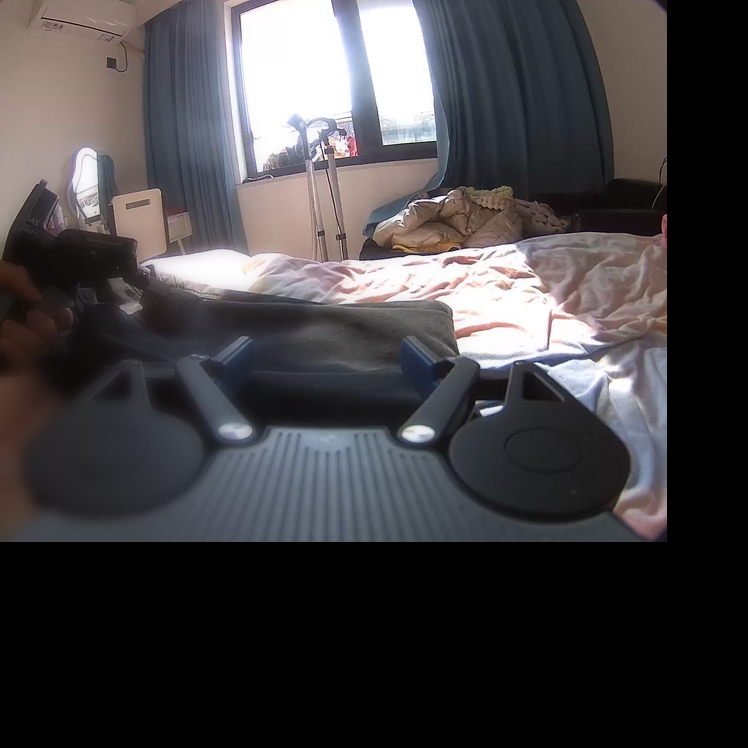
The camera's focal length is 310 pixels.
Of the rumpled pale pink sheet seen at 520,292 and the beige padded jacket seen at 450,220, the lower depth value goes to the rumpled pale pink sheet.
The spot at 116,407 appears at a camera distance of 0.2 ft.
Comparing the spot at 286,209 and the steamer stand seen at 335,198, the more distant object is the spot at 286,209.
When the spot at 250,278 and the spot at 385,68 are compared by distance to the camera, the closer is the spot at 250,278.
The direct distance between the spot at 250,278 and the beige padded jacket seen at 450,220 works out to 3.1 ft.
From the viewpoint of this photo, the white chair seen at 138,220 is 4.2 ft away.
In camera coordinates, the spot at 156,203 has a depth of 4.6 ft.
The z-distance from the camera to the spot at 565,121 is 4.1 ft.
